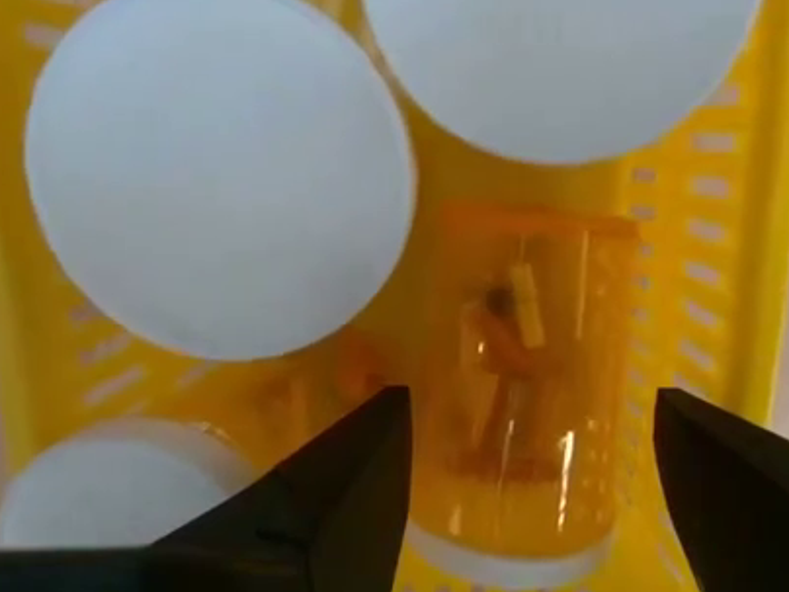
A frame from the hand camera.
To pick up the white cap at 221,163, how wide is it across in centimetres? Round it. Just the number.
4

